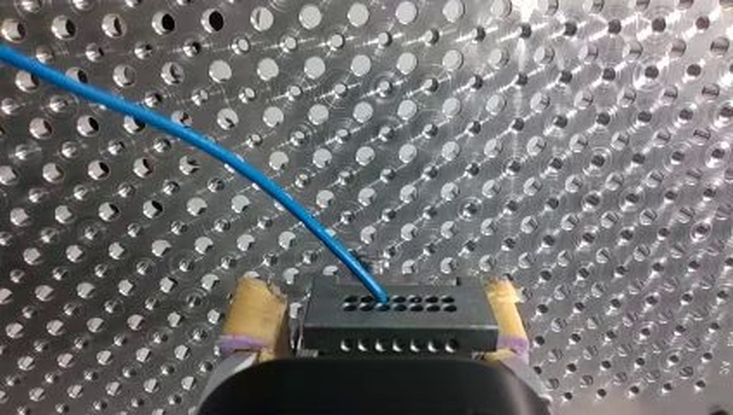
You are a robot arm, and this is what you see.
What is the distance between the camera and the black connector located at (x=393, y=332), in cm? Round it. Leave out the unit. 11
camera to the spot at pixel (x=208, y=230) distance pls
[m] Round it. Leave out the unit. 0.25
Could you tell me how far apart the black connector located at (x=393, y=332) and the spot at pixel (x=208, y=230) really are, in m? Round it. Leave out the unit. 0.16
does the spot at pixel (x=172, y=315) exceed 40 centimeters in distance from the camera no
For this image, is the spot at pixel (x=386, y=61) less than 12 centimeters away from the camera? no
